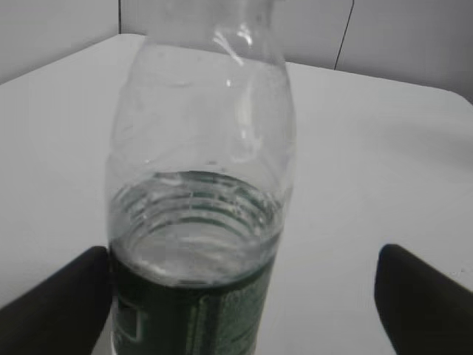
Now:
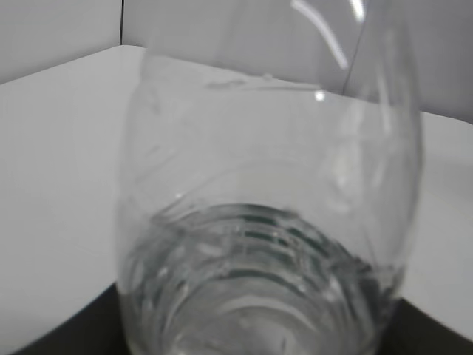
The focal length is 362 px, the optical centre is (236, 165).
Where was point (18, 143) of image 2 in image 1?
[37, 130]
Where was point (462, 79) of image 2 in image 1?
[446, 49]
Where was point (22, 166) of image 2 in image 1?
[42, 150]
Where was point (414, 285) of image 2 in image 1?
[375, 232]
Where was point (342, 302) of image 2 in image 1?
on the gripper
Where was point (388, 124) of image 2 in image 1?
[373, 96]
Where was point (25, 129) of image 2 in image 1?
[41, 118]
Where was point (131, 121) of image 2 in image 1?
[133, 106]
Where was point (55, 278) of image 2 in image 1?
[78, 235]
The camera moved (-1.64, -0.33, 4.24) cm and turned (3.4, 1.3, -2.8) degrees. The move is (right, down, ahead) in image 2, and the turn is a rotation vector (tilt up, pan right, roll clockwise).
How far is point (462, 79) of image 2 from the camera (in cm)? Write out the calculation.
Same point in image 1: (446, 49)
Lens distortion: small
Without the rotation = (446, 49) rotated by (-3.4, -1.3, 2.8) degrees = (437, 83)
Shift in x = 437 - 462 = -25 px
Pixels from centre = 437 - 236 = 201 px
Depth = (focal length * move right - pixels from centre * move ahead) / shift = (362 * (-1.64) - 201 * 4.24) / (-25) = (-593.68 - 852.24) / (-25) = -1445.92 / (-25) = 57.8 cm
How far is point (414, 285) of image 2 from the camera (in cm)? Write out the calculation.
Same point in image 1: (375, 232)
Lens distortion: small
Without the rotation = (375, 232) rotated by (-3.4, -1.3, 2.8) degrees = (363, 260)
Shift in x = 363 - 414 = -51 px
Pixels from centre = 363 - 236 = 127 px
Depth = (focal length * move right - pixels from centre * move ahead) / shift = (362 * (-1.64) - 127 * 4.24) / (-51) = (-593.68 - 538.48) / (-51) = -1132.16 / (-51) = 22.2 cm
